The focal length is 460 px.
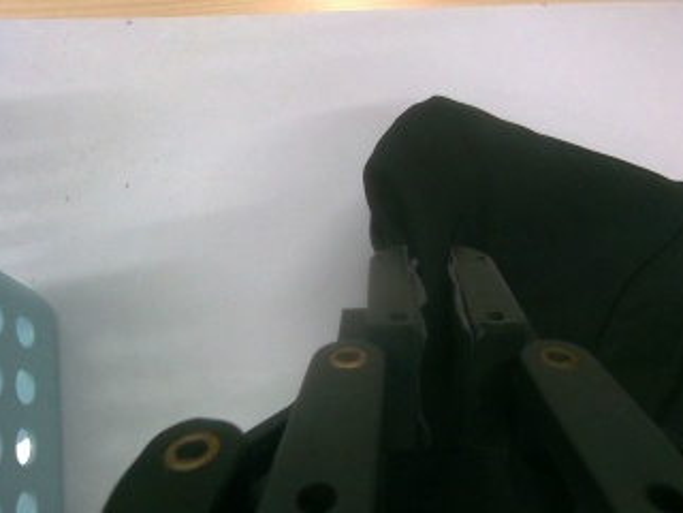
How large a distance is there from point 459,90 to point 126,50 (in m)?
0.141

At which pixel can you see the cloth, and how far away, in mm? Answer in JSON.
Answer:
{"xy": [570, 234], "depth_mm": 170}

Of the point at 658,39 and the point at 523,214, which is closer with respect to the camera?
the point at 523,214

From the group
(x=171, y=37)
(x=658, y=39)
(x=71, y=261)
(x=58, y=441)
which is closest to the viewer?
(x=58, y=441)

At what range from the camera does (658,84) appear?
0.221m

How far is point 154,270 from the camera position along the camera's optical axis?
165mm

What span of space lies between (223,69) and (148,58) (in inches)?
1.16

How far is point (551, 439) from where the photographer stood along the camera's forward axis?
0.058 metres

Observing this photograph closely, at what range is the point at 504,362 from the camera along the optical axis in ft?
0.250

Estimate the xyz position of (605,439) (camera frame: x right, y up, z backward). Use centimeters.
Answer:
(3.1, -2.2, -5.2)

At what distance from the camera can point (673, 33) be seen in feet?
0.770

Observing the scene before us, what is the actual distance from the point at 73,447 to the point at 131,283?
52 mm

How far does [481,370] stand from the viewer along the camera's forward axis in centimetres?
7.7

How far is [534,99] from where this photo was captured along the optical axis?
0.209 m

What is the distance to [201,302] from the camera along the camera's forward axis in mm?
163

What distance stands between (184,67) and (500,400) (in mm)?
180

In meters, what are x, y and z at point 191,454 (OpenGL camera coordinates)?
(-0.019, -0.025, -0.060)

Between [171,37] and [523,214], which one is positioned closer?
[523,214]
